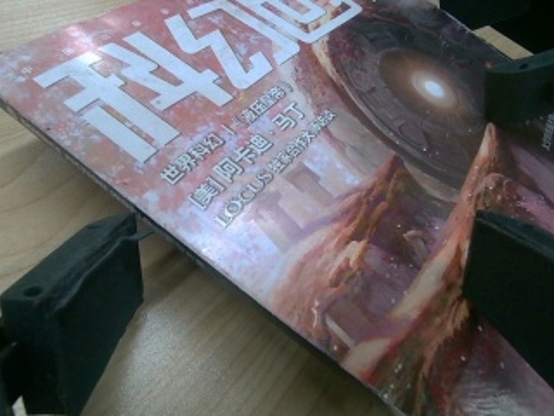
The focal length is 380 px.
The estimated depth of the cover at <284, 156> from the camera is 10.8 centimeters.
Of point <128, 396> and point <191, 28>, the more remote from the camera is point <191, 28>.
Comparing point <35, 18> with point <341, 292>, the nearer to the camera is point <341, 292>.
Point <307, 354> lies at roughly 11.1 centimeters from the camera.
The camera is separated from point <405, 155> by 12.5 centimeters.
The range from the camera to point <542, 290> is 6.9 centimeters.
